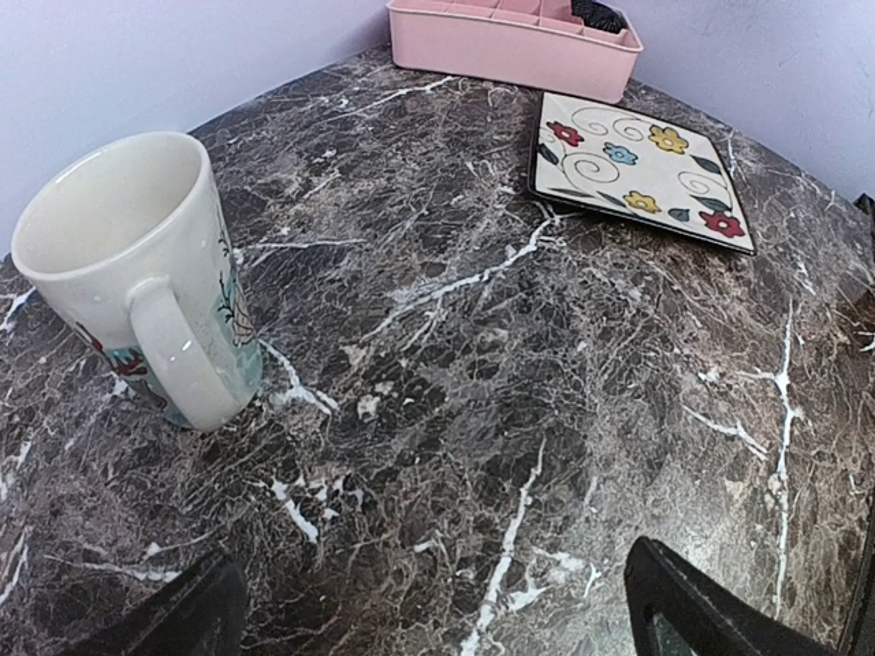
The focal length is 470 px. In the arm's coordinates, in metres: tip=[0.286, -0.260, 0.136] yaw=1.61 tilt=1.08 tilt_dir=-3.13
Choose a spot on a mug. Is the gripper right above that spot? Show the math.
Mug: pixel (134, 258)
Going straight down, the gripper lands at: (421, 612)
Offset right in the image: about -0.101 m
Offset up in the image: about 0.088 m
Image right, in the arm's axes = (cos(yaw), sin(yaw)) = (cos(1.61), sin(1.61)) = (-0.039, 0.999)
Image up, in the arm's axes = (-sin(yaw), cos(yaw)) = (-0.999, -0.039)
Move = offset right * image right + offset up * image up = -0.101 * (-0.039, 0.999) + 0.088 * (-0.999, -0.039) = (-0.084, -0.104) m
Goal = tip + move = (0.286, -0.260) + (-0.084, -0.104) = (0.202, -0.364) m
Distance to move = sqrt((-0.084)^2 + (-0.104)^2) = 0.134 m
Lined up (within 0.02 m)? 0.134 >= 0.02, so no
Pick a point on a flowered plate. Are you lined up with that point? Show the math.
Flowered plate: pixel (603, 157)
Going straight down, the gripper lands at: (421, 612)
Offset right in the image: about 0.171 m
Offset up in the image: about 0.364 m
Image right, in the arm's axes = (cos(yaw), sin(yaw)) = (cos(1.61), sin(1.61)) = (-0.039, 0.999)
Image up, in the arm's axes = (-sin(yaw), cos(yaw)) = (-0.999, -0.039)
Move = offset right * image right + offset up * image up = 0.171 * (-0.039, 0.999) + 0.364 * (-0.999, -0.039) = (-0.370, 0.157) m
Goal = tip + move = (0.286, -0.260) + (-0.370, 0.157) = (-0.084, -0.103) m
Distance to move = sqrt((-0.370)^2 + 0.157^2) = 0.402 m
Lined up (within 0.02 m)? 0.402 >= 0.02, so no
